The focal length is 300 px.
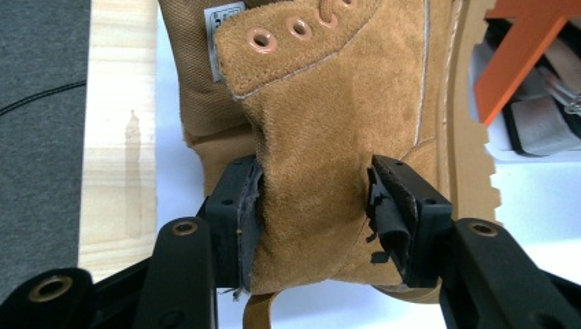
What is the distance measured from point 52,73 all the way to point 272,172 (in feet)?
3.11

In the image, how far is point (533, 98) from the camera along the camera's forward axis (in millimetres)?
257

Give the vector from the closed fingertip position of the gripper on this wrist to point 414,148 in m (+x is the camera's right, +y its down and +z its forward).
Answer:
(0.048, -0.015, 0.023)

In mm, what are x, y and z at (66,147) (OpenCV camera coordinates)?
(-565, -44, 743)

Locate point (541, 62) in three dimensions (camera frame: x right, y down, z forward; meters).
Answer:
(0.207, -0.084, 0.243)

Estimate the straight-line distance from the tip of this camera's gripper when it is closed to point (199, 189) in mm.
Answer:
113

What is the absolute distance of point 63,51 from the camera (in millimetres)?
785

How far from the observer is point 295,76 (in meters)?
0.09

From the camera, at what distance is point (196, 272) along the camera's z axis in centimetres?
5.7

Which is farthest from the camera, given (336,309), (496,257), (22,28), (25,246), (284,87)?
(22,28)

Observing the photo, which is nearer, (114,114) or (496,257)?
(496,257)

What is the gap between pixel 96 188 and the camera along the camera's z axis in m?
0.20

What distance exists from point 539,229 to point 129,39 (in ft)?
1.27

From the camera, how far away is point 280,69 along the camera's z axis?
0.274 feet

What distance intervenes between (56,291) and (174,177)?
0.485ft

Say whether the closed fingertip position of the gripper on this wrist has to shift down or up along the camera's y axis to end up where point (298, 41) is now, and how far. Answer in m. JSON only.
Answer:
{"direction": "up", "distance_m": 0.043}

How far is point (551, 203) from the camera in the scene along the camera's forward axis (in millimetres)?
283

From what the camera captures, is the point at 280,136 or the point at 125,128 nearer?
the point at 280,136

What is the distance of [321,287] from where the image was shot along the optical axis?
207mm

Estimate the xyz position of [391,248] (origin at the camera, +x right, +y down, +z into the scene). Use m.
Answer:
(0.028, 0.023, 0.082)

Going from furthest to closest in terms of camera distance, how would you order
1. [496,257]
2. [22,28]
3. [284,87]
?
1. [22,28]
2. [284,87]
3. [496,257]

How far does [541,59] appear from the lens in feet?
0.80

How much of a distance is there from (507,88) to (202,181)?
0.811 ft

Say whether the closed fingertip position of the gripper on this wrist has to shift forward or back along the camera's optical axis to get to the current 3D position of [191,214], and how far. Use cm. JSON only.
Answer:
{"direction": "forward", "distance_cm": 8.3}

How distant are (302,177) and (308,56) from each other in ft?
0.12

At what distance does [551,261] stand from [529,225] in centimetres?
3.7

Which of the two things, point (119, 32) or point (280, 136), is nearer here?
point (280, 136)
